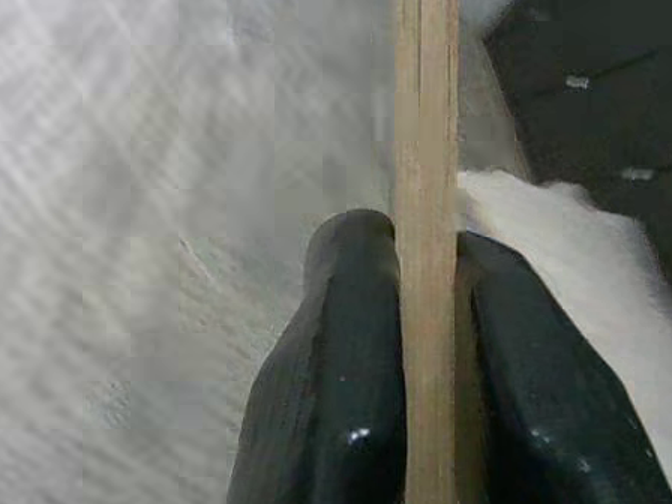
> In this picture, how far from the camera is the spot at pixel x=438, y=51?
Maybe 9.1 cm.
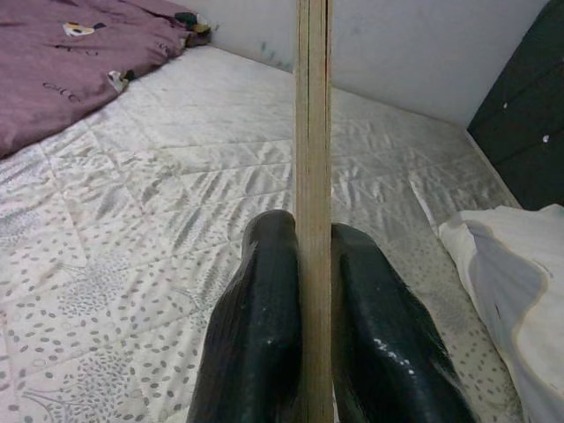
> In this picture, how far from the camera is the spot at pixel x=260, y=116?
Maybe 99.4 cm.
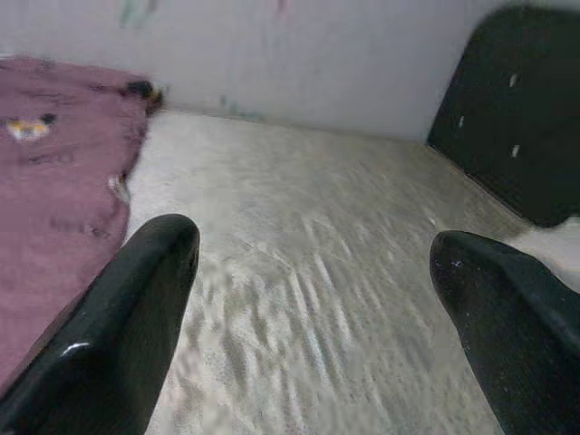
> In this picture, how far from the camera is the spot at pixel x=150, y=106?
Maybe 114.9 cm.
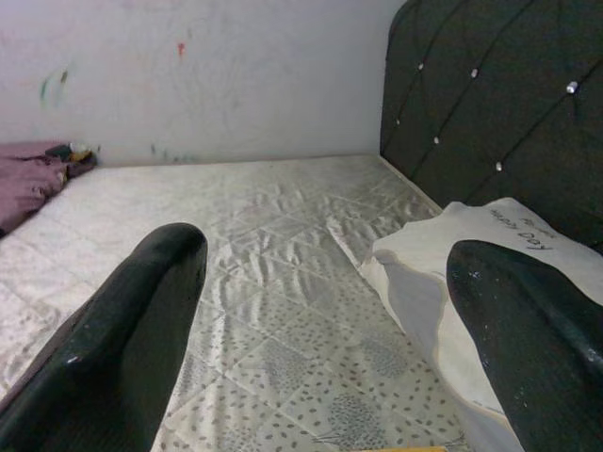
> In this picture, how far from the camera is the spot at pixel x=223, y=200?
Maybe 111.6 cm.
